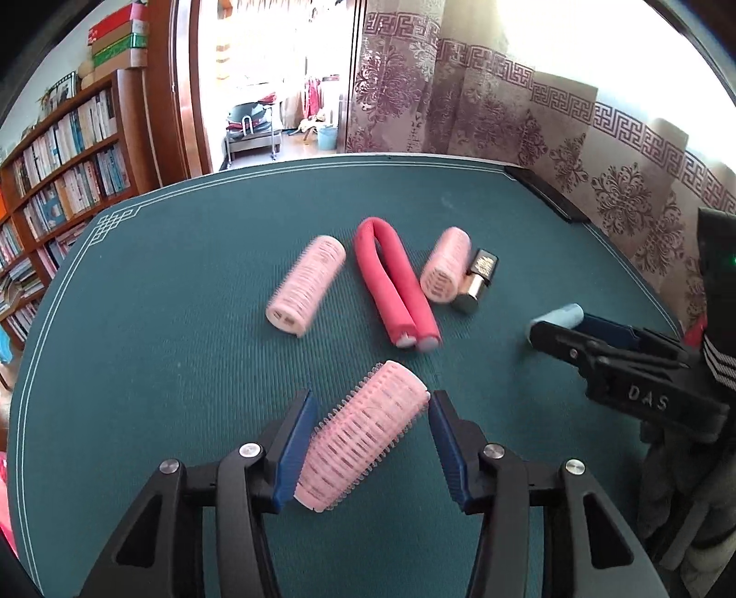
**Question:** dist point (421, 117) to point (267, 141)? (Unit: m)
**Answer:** around 3.146 meters

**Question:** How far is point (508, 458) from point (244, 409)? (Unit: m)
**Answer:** around 0.129 meters

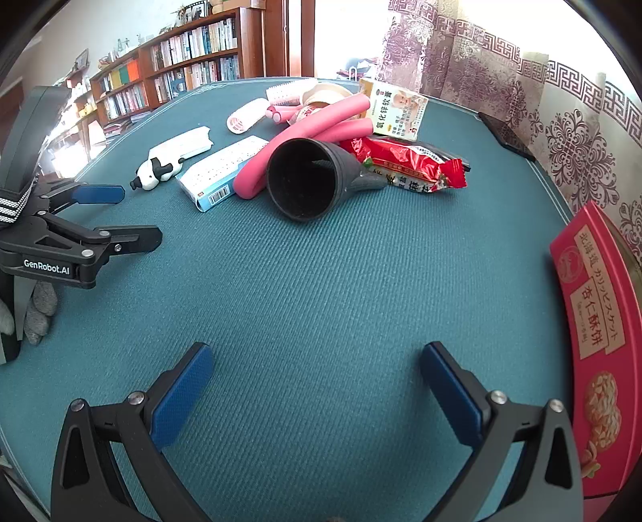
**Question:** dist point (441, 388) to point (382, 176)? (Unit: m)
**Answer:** around 0.153 meters

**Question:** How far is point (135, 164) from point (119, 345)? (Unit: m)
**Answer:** around 0.235 meters

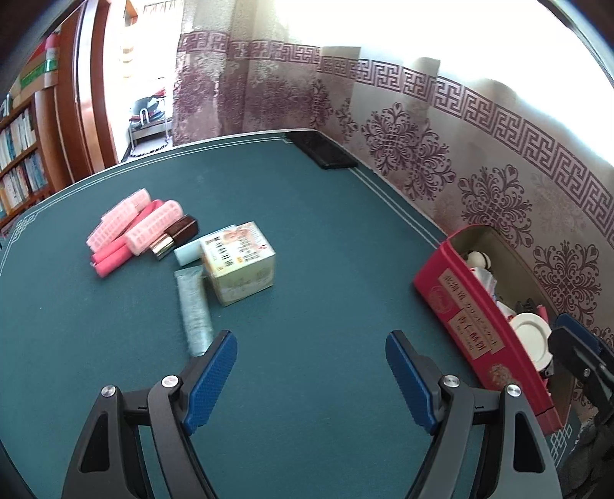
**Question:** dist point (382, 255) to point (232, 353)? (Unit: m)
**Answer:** around 0.214 meters

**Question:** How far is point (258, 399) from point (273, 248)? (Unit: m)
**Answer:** around 0.153 meters

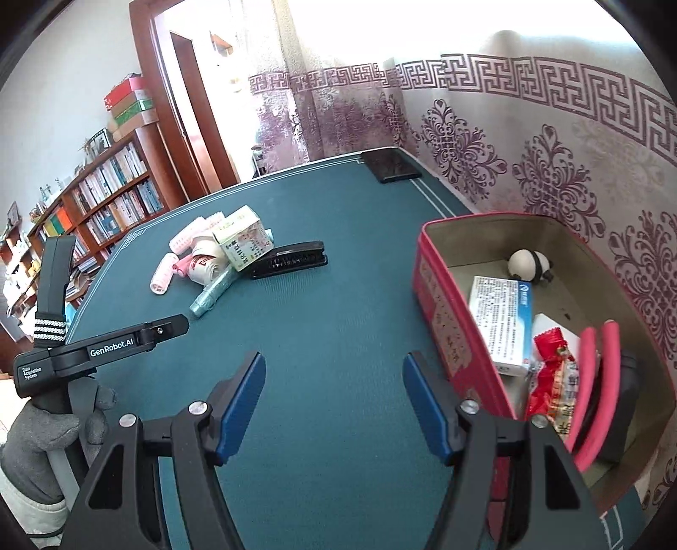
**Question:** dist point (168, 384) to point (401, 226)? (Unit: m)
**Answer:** around 0.325 meters

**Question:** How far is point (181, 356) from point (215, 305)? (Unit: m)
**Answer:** around 0.073 meters

